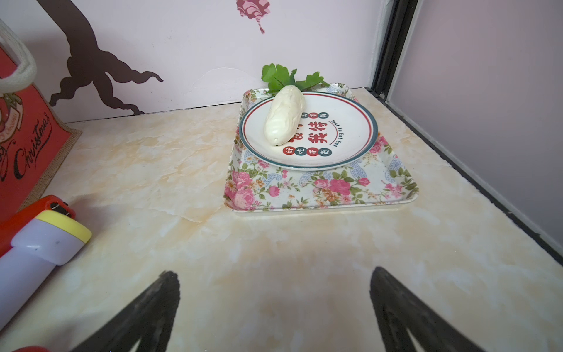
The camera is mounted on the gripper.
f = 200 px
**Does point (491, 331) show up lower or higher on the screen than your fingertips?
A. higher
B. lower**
B.

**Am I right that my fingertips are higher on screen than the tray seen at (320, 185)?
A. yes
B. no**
B.

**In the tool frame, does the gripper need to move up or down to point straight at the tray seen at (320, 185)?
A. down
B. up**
A.

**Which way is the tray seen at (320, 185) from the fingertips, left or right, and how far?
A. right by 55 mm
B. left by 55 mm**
A.

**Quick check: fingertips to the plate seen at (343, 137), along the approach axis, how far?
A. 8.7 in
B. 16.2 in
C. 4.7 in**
A.

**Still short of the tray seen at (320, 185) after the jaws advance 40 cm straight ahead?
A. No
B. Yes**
A.

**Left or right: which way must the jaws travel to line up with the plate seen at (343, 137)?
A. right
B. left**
A.

